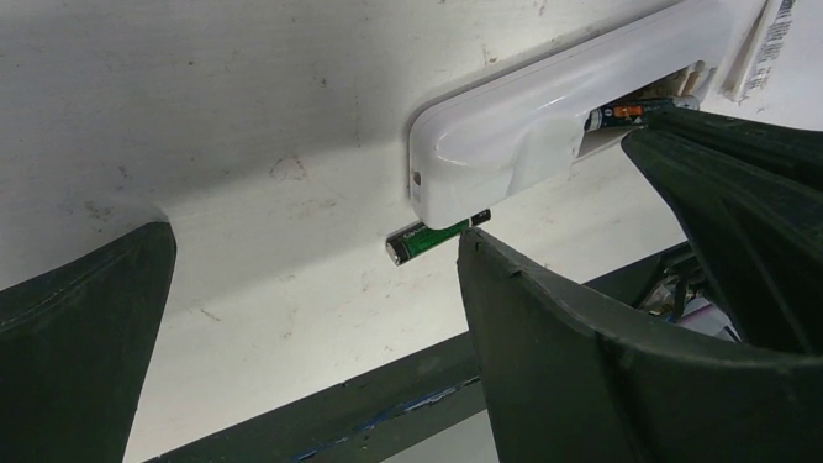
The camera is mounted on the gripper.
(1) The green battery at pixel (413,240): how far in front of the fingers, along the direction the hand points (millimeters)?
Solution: Around 28 millimeters forward.
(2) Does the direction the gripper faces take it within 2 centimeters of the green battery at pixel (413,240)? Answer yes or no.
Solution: no
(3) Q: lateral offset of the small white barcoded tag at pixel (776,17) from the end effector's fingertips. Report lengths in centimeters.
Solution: That's 19.9 centimeters right.
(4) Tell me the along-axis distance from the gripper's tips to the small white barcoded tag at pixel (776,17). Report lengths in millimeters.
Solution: 121 millimeters.
